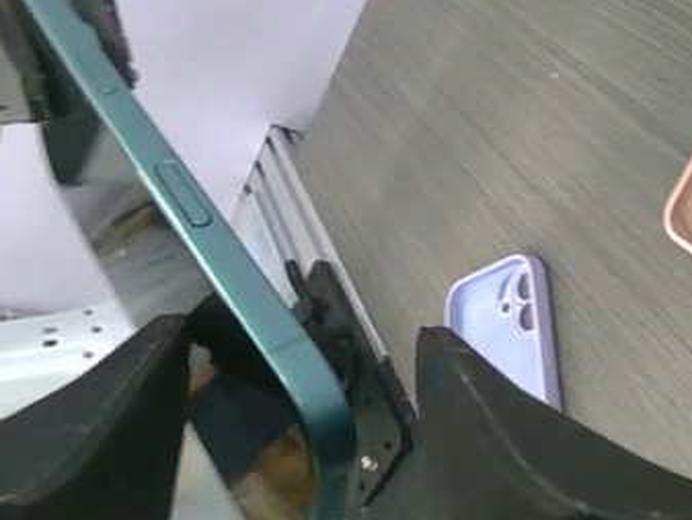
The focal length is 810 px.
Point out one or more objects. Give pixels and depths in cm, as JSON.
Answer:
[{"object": "phone", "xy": [171, 190], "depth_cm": 13.2}]

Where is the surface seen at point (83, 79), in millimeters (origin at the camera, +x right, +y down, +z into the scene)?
(-51, -35, 152)

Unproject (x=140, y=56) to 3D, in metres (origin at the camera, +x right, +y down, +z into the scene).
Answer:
(-0.189, -0.187, 0.727)

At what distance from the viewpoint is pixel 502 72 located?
1.639 feet

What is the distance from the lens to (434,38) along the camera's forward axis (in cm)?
57.5

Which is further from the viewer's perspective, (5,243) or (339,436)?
(5,243)

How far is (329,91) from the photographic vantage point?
28.07 inches

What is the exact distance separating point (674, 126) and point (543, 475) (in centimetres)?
33.8

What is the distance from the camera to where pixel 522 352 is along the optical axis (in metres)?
0.432

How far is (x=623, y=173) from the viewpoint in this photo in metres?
0.400

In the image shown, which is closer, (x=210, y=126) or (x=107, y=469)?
(x=107, y=469)

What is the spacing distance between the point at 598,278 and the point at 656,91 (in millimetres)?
94

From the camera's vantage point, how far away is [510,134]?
48.3 centimetres

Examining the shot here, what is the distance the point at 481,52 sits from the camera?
52.3 centimetres

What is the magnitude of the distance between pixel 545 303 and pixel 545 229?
4.3cm

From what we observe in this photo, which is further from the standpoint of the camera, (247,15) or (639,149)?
(247,15)

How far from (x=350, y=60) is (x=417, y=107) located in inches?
5.38

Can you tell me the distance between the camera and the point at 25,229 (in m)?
0.801
